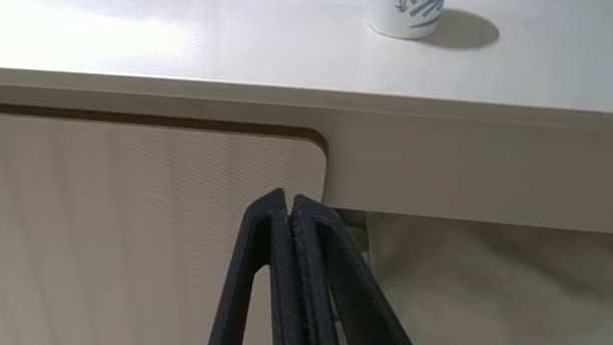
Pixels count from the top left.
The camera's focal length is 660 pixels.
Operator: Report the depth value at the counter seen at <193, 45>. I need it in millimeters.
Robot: About 483 mm from the camera.
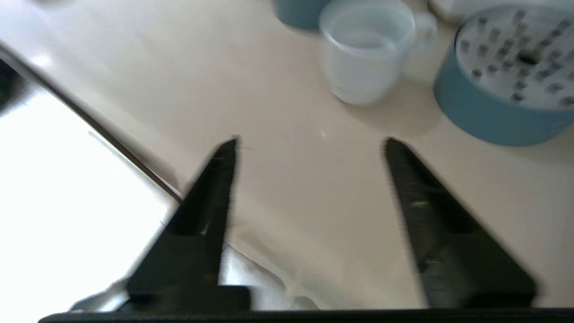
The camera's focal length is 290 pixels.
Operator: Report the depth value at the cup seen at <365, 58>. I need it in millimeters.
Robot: About 227 mm from the camera.
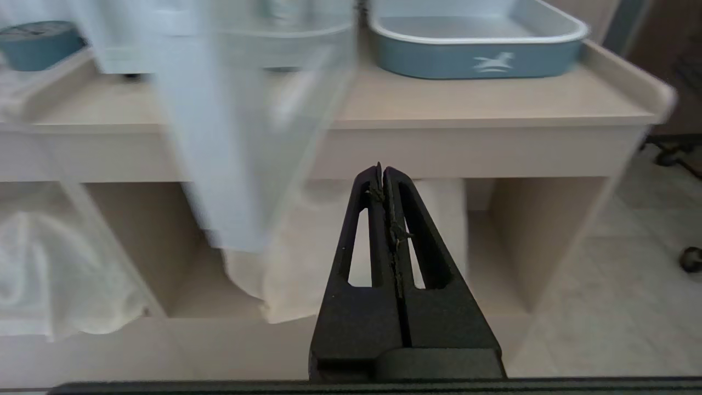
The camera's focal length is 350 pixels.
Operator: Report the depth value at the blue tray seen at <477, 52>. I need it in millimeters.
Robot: About 520 mm from the camera.
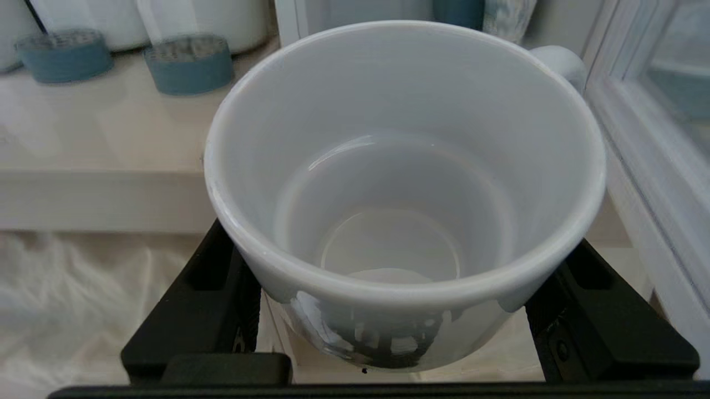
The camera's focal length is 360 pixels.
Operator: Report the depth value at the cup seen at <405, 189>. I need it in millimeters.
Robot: About 134 mm from the camera.
